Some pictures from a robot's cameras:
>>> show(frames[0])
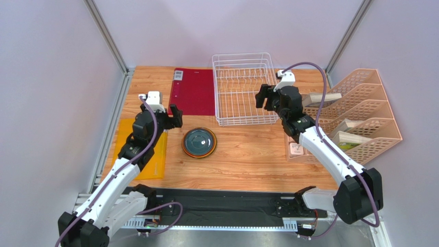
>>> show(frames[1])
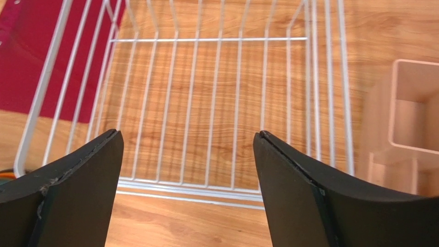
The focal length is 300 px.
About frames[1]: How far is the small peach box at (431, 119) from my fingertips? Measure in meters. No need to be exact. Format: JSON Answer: {"answer_m": 0.31}
